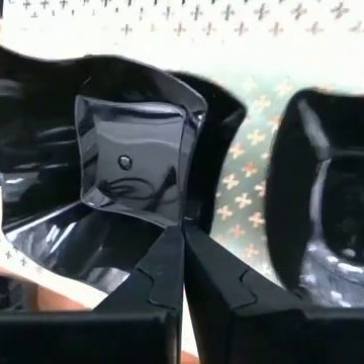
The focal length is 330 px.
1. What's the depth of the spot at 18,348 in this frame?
The camera is 0.035 m from the spot at 18,348.
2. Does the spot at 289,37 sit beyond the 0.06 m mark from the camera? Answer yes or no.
yes
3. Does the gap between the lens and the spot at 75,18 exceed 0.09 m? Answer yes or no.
yes
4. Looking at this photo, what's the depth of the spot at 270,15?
0.153 m, roughly.
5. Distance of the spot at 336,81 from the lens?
Around 0.146 m.
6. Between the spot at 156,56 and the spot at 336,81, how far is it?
0.089 m
